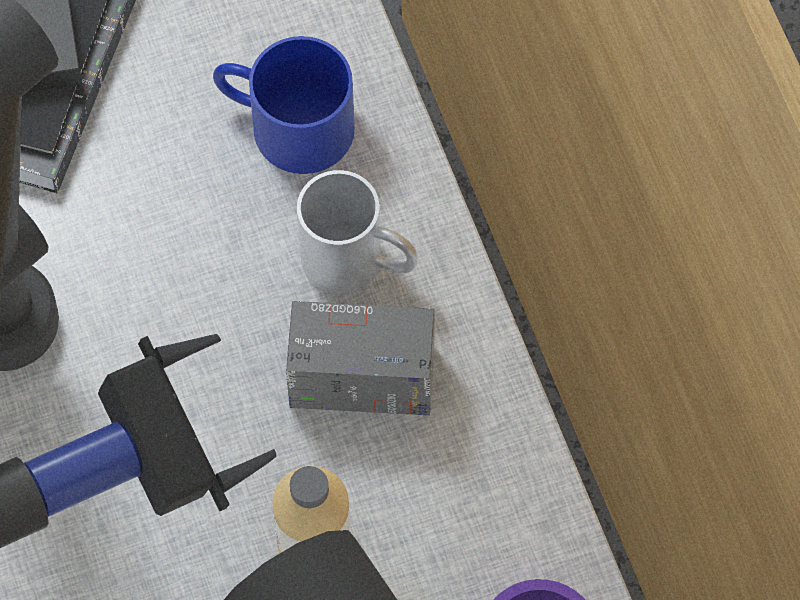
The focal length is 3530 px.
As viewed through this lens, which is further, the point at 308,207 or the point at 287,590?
the point at 308,207

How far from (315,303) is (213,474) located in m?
0.410

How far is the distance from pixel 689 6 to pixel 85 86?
0.625m

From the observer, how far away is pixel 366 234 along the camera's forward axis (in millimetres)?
2840

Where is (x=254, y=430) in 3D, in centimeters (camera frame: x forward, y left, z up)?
(287.3, 11.9, -10.6)

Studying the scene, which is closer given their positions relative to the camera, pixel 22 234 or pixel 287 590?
pixel 287 590

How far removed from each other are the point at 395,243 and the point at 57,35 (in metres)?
0.347

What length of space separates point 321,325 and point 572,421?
0.816 metres

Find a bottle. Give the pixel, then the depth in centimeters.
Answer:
(309, 505), 272.3 centimeters

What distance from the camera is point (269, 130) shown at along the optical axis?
9.570 ft

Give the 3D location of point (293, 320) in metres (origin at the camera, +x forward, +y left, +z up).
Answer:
(2.831, 0.085, -0.016)

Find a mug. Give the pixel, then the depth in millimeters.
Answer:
(297, 103), 2993 millimeters

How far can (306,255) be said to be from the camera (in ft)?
9.470

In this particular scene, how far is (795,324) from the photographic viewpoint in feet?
8.450

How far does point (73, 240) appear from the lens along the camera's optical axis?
2946mm

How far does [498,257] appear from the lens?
368.7cm

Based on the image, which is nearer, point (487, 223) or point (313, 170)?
point (313, 170)

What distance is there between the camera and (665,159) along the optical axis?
9.212ft

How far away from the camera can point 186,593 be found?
2.815 m
